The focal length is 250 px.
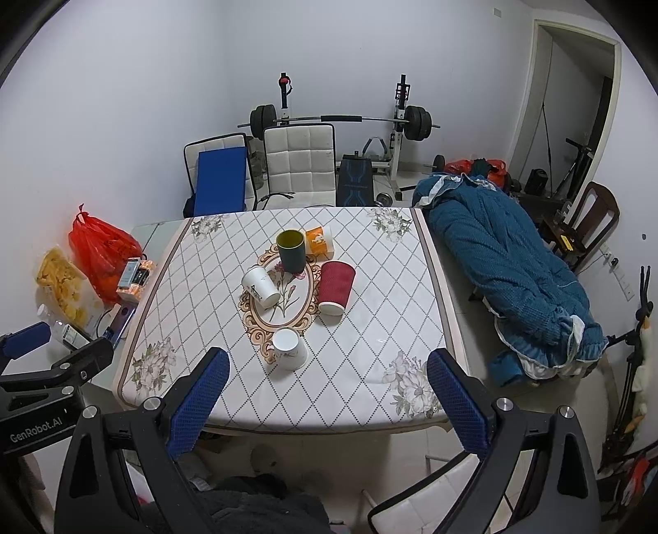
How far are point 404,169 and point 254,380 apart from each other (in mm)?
2602

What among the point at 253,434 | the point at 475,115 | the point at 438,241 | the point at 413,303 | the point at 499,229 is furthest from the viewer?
the point at 475,115

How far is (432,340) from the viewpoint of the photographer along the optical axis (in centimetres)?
55.1

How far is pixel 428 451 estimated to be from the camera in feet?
2.983

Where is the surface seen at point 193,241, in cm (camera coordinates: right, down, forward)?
(-45.5, -13.0, 78.2)

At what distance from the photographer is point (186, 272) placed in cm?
69.6

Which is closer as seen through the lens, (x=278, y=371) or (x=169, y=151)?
(x=278, y=371)

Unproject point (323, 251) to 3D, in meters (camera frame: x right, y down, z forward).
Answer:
(-0.008, -0.076, 0.691)

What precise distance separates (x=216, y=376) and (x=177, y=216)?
1451 millimetres

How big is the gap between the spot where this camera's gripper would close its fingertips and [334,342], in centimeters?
44.2

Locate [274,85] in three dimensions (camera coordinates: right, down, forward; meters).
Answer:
(-0.460, -1.701, 1.718)

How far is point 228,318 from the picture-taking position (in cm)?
60.0

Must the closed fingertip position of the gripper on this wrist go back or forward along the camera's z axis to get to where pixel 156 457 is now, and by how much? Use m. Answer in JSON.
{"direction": "back", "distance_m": 0.081}

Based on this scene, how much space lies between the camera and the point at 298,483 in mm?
833

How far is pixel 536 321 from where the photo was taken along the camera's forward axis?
2.680 ft

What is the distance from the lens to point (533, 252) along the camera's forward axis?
1.148 meters

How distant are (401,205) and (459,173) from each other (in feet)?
2.395

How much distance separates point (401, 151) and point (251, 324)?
2420 mm

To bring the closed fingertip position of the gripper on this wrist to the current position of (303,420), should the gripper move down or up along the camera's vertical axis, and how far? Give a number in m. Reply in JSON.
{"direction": "down", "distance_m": 0.245}

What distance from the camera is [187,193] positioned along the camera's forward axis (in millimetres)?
1332

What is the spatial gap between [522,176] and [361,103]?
2.202 m

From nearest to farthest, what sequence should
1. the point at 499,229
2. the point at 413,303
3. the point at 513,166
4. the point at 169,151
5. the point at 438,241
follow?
1. the point at 413,303
2. the point at 169,151
3. the point at 499,229
4. the point at 438,241
5. the point at 513,166

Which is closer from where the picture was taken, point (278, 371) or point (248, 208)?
point (278, 371)

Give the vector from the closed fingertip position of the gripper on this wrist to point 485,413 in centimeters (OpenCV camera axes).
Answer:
(5.6, 1.2, -6.0)

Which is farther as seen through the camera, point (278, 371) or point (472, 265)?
point (472, 265)

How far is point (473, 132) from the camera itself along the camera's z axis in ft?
6.623

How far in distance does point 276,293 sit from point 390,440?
0.902 metres
